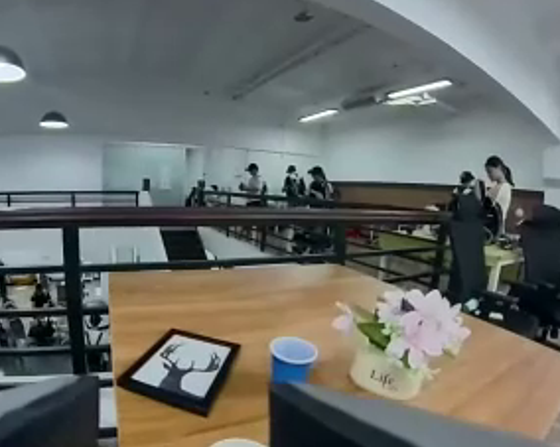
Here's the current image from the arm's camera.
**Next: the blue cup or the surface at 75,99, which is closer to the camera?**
blue cup

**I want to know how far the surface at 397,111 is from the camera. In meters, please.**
6.13

